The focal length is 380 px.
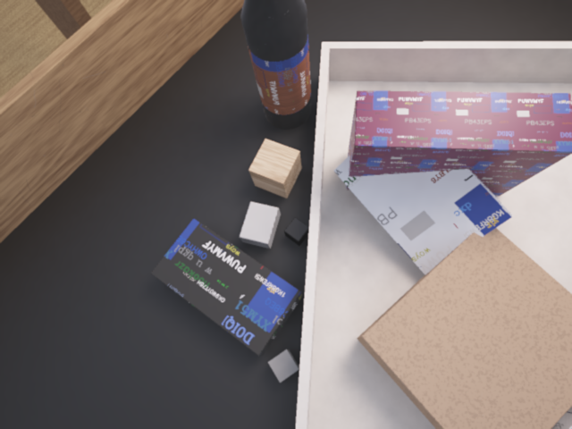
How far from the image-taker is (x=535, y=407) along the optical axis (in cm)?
38.5

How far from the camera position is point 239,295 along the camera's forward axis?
0.48 m

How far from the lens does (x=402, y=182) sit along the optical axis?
0.47m

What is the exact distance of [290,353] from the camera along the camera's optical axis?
490 mm

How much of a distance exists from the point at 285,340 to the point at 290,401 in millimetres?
71

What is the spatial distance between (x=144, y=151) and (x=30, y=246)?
0.22 meters

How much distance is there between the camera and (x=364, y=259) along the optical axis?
52.0 cm

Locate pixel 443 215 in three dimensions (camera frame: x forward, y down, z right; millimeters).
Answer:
(459, 2, 188)

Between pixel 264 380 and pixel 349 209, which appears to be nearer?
pixel 264 380

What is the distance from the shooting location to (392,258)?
1.694ft

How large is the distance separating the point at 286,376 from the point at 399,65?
464 millimetres

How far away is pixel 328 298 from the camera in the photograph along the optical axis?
0.51 meters

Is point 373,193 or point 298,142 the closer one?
point 373,193

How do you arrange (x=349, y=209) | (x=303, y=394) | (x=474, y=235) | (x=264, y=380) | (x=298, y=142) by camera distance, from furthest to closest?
1. (x=298, y=142)
2. (x=349, y=209)
3. (x=264, y=380)
4. (x=474, y=235)
5. (x=303, y=394)

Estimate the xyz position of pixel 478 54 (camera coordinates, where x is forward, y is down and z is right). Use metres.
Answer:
(0.540, -0.225, 0.271)

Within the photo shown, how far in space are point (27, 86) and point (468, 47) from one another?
0.58m

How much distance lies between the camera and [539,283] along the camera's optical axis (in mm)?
423

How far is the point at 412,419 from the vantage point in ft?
1.48

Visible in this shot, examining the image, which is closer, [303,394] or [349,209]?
[303,394]

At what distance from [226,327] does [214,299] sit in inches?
1.48

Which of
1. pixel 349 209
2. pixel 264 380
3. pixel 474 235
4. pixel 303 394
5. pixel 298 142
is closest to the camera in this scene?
pixel 303 394

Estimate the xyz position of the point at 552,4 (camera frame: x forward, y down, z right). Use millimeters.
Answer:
(634, -346, 440)

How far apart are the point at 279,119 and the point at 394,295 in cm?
30.1
